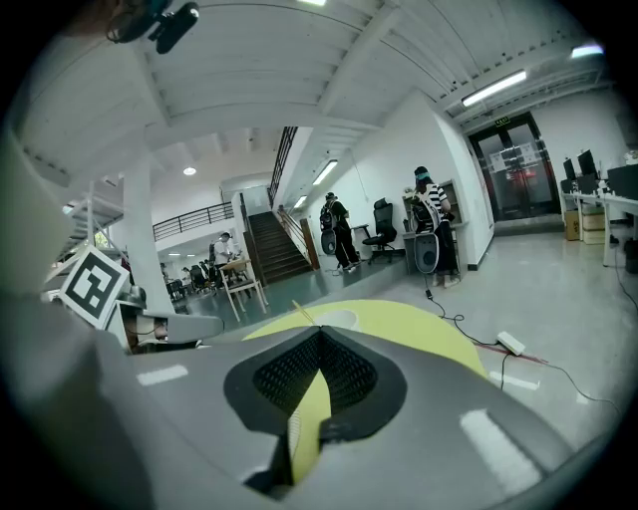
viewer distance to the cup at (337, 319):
0.3m
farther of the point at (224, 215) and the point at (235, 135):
the point at (224, 215)
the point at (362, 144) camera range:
2.9m
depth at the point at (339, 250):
3.0m
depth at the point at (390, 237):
2.7m
